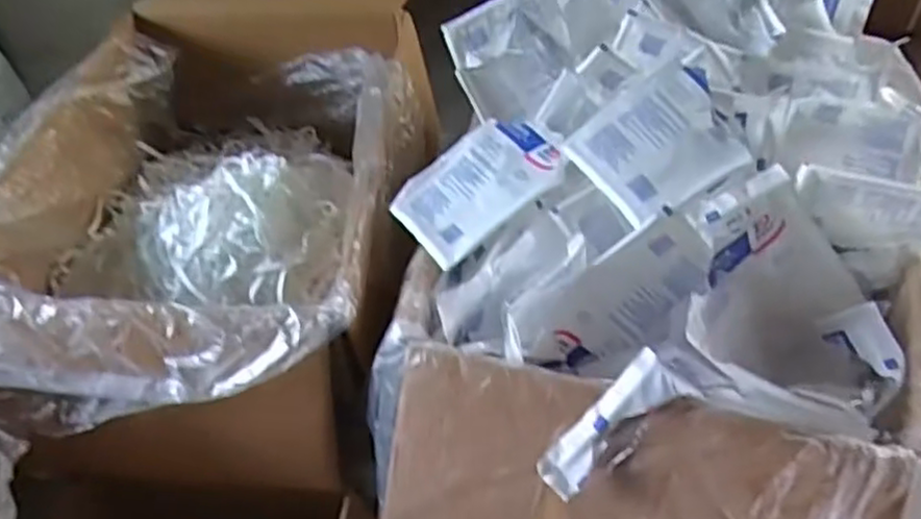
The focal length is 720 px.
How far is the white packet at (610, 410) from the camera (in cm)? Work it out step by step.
Edge pixels: (546, 484), (662, 368)
Actual size ≈ 12.7 cm
Apparent size = √((662 - 546)² + (484 - 368)²) = 164 px
Distance from the camera = focal length × actual size / apparent size = 720 × 12.7 / 164 = 55.8 cm
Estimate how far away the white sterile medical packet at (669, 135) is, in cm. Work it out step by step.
Edge pixels: (566, 155), (703, 73)
Actual size ≈ 15.0 cm
Apparent size = √((703 - 566)² + (155 - 73)²) = 160 px
Distance from the camera = focal length × actual size / apparent size = 720 × 15.0 / 160 = 67.5 cm
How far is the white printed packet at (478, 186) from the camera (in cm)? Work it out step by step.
Edge pixels: (417, 242), (552, 134)
Actual size ≈ 17.2 cm
Apparent size = √((552 - 417)² + (242 - 134)²) = 173 px
Distance from the camera = focal length × actual size / apparent size = 720 × 17.2 / 173 = 71.6 cm
